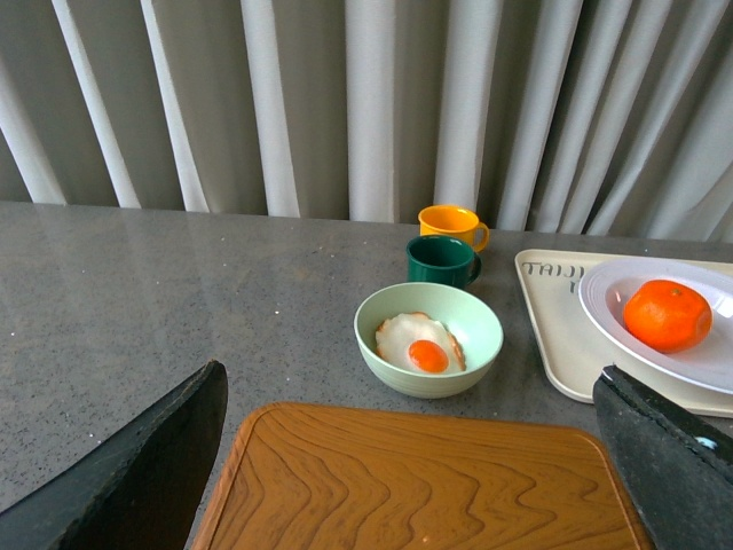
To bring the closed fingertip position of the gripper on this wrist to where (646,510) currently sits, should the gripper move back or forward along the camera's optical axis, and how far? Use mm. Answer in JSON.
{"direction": "back", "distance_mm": 19}

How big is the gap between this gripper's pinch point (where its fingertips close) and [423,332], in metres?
0.338

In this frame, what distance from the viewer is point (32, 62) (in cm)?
63.5

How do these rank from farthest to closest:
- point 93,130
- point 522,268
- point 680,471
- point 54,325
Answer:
1. point 93,130
2. point 522,268
3. point 54,325
4. point 680,471

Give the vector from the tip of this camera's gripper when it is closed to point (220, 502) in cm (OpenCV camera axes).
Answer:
(-10.6, 12.6, 20.1)

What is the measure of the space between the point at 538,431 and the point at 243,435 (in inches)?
9.08

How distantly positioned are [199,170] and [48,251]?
0.232 m

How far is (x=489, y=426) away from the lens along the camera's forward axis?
361 millimetres

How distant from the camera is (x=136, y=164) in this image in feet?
2.288

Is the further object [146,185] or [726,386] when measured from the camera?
[146,185]

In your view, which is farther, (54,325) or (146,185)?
(146,185)

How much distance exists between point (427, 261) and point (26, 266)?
51.4 centimetres

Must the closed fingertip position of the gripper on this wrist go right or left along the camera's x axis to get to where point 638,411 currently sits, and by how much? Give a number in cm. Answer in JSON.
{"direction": "right", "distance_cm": 4.1}

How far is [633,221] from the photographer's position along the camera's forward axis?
68.2 cm

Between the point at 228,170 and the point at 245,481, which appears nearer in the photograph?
the point at 245,481

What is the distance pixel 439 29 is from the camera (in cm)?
56.2

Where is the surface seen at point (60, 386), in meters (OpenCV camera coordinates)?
(-0.277, 0.095, 0.410)

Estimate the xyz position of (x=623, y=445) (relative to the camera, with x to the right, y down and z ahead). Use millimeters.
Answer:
(50, 32, 88)

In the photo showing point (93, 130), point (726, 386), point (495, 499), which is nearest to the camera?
point (495, 499)

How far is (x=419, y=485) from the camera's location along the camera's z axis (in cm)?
31.7

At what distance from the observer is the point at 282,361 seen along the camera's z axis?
0.438 m

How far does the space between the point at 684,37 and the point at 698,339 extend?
0.350m

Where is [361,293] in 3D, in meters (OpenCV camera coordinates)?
(-0.005, 0.014, 0.535)

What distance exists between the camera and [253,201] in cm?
75.0

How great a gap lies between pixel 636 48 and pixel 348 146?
0.368 metres

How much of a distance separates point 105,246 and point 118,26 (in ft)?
0.957

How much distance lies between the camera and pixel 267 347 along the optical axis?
0.457m
